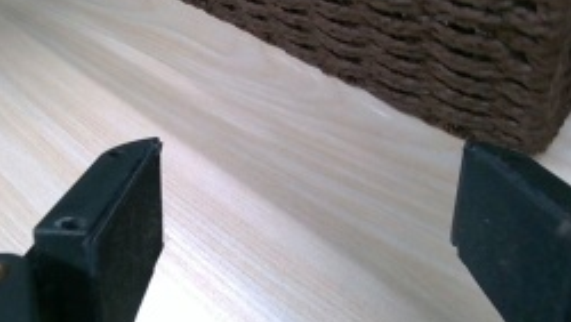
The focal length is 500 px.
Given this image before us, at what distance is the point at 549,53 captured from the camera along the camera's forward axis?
131 millimetres

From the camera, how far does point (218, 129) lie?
0.794 feet

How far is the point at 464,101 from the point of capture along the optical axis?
178mm

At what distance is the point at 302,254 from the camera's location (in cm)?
20.3

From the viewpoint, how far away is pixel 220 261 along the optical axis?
8.33 inches

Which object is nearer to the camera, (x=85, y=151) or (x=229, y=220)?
(x=229, y=220)

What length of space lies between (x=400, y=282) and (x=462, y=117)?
65 mm

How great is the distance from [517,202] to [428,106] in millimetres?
130

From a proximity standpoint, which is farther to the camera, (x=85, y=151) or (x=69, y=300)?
(x=85, y=151)

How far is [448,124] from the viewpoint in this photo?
0.198m

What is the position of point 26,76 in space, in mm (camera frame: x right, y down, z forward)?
(-164, -53, 303)

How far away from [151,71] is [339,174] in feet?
0.414

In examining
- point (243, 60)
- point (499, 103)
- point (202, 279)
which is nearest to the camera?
point (499, 103)

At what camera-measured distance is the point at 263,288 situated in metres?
0.201

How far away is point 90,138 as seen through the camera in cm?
26.4

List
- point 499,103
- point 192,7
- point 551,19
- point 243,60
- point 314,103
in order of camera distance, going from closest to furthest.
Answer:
point 551,19, point 499,103, point 314,103, point 243,60, point 192,7

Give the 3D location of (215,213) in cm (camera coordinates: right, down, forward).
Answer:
(-3.1, 2.3, 22.2)

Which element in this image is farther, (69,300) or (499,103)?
(499,103)

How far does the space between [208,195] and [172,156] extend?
3.1 cm

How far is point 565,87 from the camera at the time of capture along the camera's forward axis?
163 mm

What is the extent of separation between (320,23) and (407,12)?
50mm

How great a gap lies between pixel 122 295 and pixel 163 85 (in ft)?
0.660

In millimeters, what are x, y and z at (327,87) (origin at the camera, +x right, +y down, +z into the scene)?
(20, -35, 234)
